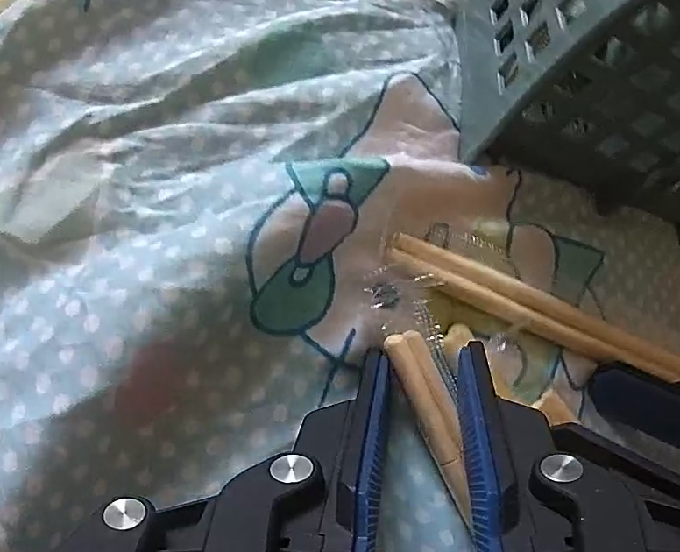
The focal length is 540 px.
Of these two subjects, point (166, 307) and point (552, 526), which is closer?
point (552, 526)

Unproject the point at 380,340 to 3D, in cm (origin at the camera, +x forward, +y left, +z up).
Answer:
(12.2, -0.9, -1.5)

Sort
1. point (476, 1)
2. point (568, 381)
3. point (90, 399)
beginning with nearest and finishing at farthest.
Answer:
1. point (90, 399)
2. point (568, 381)
3. point (476, 1)

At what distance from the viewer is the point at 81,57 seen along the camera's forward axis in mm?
115

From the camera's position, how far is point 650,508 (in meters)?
0.066

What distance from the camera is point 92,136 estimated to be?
0.111 meters

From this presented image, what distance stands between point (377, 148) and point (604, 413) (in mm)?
99

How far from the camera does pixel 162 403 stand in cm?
9.8

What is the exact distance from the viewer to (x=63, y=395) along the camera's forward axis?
0.280ft

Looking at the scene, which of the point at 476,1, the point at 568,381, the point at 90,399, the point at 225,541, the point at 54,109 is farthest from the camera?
the point at 476,1

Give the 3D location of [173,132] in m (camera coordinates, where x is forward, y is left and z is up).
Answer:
(0.118, 0.039, 0.032)

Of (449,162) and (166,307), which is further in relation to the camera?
(449,162)

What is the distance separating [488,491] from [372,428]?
25mm

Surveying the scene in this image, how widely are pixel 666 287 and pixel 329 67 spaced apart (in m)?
0.137

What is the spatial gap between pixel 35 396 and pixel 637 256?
0.587 ft

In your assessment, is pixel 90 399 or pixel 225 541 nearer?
pixel 225 541

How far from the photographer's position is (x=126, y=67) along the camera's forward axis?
0.118m

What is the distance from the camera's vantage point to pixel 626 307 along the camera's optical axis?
0.510ft

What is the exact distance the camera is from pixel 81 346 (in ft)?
0.295

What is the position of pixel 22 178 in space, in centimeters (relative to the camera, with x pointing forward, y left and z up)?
(10.2, 7.0, 2.0)

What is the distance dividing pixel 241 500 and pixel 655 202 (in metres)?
0.170

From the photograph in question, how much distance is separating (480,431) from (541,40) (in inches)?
3.82

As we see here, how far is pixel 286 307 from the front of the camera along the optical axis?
11.4cm
